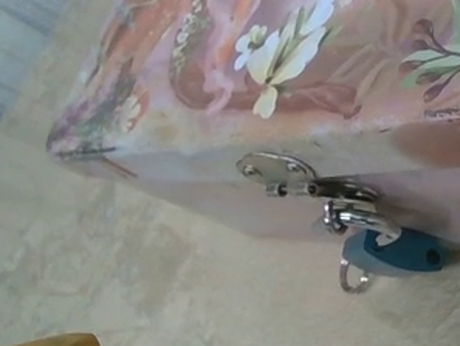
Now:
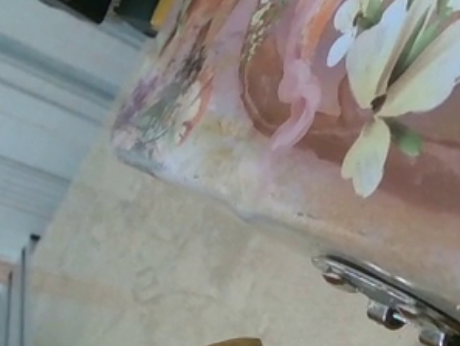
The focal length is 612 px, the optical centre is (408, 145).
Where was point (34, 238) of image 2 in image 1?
out of view
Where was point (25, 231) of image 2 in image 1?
out of view
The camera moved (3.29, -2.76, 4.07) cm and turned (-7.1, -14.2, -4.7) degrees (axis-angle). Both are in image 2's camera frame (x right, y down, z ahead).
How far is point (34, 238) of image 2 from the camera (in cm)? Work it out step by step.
Same point in image 1: out of view, so can't triangulate
Depth by eye: about 67.2 cm
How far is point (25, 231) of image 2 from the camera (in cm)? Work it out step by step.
Same point in image 1: out of view, so can't triangulate
Depth by eye: about 67.0 cm
